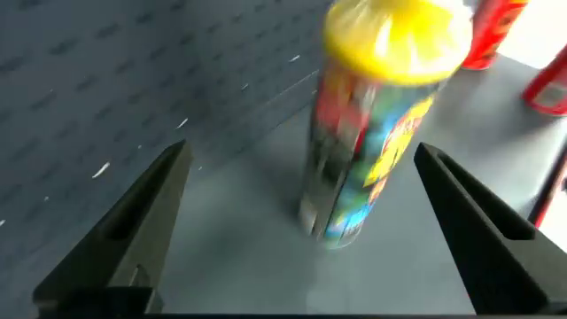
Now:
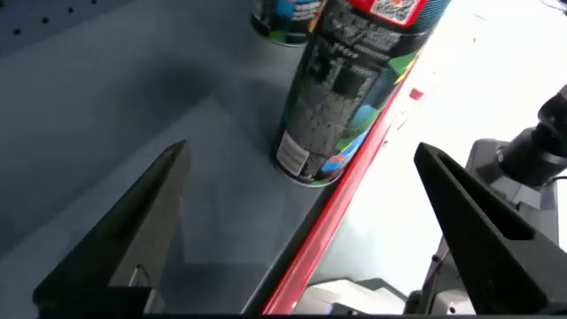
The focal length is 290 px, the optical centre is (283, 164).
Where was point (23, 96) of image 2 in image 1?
[197, 232]
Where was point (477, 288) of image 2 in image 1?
on the gripper
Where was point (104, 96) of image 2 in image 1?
[253, 234]
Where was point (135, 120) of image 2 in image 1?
[279, 262]
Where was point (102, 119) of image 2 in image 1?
[253, 259]
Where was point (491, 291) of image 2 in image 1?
on the gripper
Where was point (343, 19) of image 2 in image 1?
hidden
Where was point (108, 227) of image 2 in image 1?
on the gripper
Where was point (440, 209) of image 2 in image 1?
on the gripper
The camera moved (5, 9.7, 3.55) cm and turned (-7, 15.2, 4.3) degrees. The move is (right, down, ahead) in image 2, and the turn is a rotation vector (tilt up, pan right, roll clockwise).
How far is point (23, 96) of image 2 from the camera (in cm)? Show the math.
Same point in image 1: (197, 232)
Lens distortion: small
Without the rotation = (197, 232) rotated by (7, -15.2, -4.3) degrees = (112, 211)
Shift in y = 211 − 96 = 115 px
Pixels from centre = 211 − 164 = 47 px
Depth = (focal length × move down − pixels from centre × move ahead) / shift = (290 × 9.7 − 47 × 3.55) / 115 = (2813 − 166.85) / 115 = 2646.15 / 115 = 23.0 cm
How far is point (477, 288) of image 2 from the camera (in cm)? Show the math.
Same point in image 1: it moves with the camera, so can't triangulate
Depth by eye ≈ 8.8 cm
